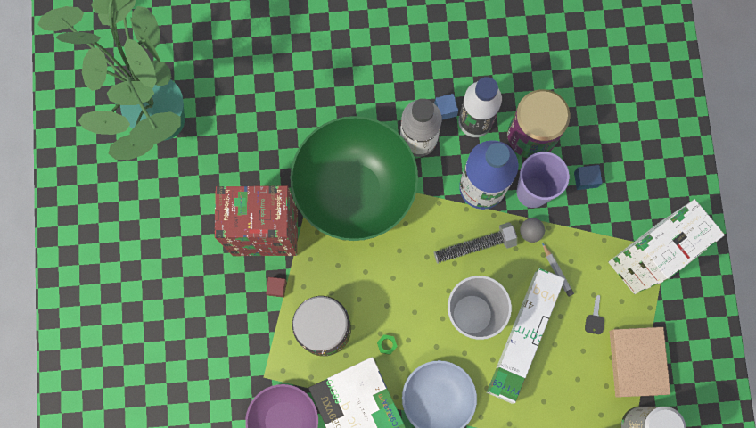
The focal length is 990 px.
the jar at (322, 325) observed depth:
1.3 meters.
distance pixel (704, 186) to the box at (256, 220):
0.7 meters.
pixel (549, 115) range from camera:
1.4 meters.
